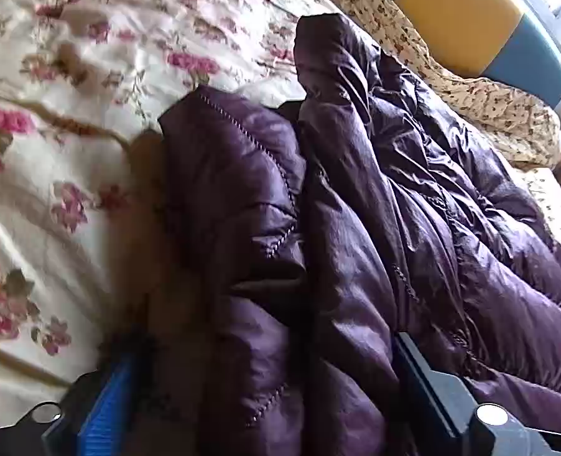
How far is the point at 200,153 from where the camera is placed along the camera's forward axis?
130mm

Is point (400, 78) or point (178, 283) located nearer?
point (178, 283)

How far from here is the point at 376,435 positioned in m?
0.085

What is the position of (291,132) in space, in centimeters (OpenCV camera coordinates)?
(0.4, -3.7, 14.6)

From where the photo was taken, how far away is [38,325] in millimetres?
90

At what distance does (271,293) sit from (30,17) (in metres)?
0.196

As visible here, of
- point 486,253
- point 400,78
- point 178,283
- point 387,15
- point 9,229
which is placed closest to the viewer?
point 9,229

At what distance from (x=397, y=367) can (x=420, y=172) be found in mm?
95

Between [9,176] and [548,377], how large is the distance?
0.743 feet

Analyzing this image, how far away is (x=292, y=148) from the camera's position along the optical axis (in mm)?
136

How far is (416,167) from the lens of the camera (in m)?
0.162

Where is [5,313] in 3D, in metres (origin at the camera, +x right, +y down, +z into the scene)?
(-0.077, 0.023, 0.085)

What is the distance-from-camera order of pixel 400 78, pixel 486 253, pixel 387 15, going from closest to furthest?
pixel 486 253 < pixel 400 78 < pixel 387 15

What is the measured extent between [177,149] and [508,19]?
1.262m

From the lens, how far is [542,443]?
0.061m

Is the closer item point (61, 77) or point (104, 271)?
point (104, 271)

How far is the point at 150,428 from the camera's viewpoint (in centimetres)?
9.5

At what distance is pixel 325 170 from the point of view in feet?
0.431

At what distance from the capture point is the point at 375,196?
128 mm

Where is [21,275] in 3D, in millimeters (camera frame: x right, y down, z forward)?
(-76, 13, 94)

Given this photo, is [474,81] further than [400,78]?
Yes

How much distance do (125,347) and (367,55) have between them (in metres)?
0.183

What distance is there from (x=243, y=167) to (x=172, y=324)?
0.055 metres
